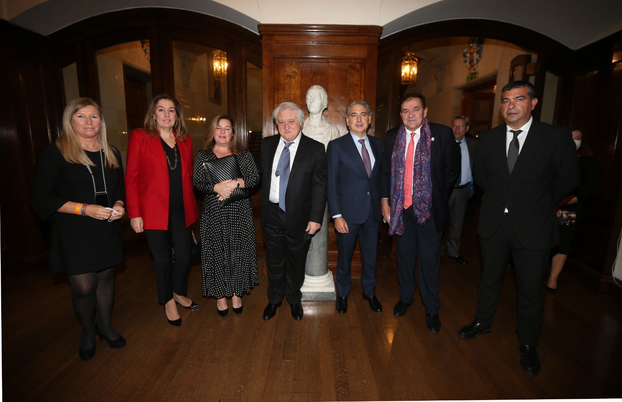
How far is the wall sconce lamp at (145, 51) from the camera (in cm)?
569.1
